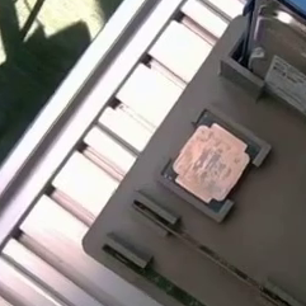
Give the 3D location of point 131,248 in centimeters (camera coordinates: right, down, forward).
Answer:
(-1.5, 6.6, 35.0)

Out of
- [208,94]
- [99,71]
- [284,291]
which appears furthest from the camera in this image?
[99,71]

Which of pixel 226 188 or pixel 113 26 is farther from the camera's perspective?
pixel 113 26

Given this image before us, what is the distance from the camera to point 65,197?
38.4 cm

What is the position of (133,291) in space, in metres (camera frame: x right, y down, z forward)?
(-0.014, 0.101, 0.365)

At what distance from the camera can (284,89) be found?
0.308 meters

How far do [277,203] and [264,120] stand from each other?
61 millimetres

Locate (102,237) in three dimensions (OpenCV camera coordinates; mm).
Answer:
(-33, 58, 343)

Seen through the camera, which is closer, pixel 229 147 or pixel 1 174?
pixel 229 147

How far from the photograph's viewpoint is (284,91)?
1.030 ft

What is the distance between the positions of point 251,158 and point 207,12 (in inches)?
4.54

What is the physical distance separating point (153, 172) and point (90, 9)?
3.192ft

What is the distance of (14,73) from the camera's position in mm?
1274

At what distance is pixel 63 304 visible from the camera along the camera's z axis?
37.4cm

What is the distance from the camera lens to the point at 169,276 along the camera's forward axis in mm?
355

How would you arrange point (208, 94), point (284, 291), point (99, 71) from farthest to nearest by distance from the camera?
point (99, 71) > point (208, 94) > point (284, 291)

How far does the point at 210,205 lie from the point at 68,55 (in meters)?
0.978

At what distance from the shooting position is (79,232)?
37.6 cm

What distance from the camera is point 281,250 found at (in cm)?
34.4

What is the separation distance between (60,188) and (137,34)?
126 millimetres

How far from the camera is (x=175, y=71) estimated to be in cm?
37.6

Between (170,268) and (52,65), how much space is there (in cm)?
97.9

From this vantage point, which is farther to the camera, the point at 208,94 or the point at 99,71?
the point at 99,71
